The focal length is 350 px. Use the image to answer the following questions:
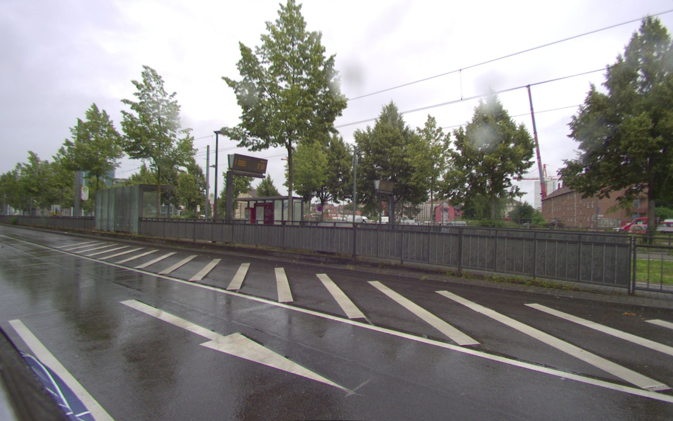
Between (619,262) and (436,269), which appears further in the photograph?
(436,269)

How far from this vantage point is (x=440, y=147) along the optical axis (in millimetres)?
19240

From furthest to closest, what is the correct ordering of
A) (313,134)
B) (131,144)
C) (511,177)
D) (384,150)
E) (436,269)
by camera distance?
(384,150), (511,177), (131,144), (313,134), (436,269)

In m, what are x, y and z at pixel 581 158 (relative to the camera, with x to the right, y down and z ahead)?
(18.42, -3.66, 25.71)

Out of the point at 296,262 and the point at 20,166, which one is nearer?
the point at 296,262

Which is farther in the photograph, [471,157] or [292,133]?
[471,157]

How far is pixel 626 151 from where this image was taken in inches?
912

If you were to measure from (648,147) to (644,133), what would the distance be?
1.57 metres

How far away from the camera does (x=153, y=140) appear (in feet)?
56.9

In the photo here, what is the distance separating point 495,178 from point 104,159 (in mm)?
29726

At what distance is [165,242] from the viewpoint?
16.1m

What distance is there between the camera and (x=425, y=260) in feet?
26.4

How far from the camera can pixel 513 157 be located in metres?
28.5

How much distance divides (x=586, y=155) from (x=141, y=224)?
1250 inches

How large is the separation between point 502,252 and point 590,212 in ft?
272

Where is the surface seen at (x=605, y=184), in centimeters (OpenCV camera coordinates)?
(1938, -173, 2471)

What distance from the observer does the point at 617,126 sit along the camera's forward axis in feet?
71.2

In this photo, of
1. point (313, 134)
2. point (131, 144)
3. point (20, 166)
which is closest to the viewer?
point (313, 134)

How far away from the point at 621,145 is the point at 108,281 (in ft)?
89.6

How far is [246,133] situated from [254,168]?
197 centimetres

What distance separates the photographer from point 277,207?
30682 millimetres

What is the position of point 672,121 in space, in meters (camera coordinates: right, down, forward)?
(19.40, -4.82, 19.87)

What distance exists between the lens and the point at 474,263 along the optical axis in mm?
7405
